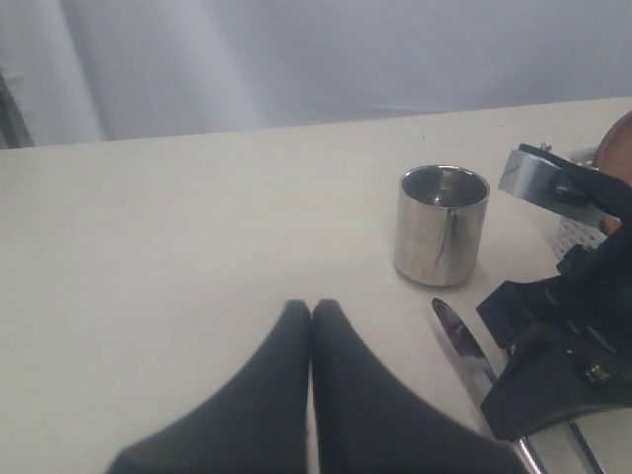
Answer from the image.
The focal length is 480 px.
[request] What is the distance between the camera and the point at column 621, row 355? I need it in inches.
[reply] About 8 in.
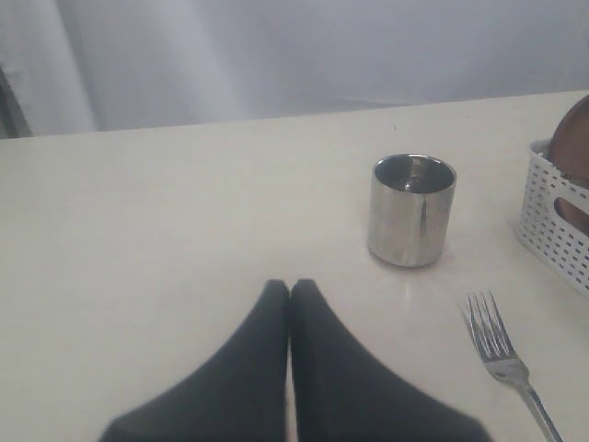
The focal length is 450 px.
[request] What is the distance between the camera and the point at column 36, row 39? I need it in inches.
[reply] About 26 in.
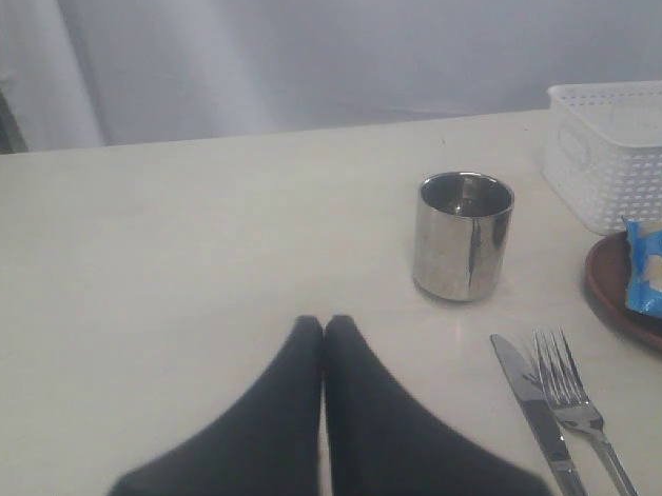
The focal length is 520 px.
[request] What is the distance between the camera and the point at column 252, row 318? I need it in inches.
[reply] About 16 in.
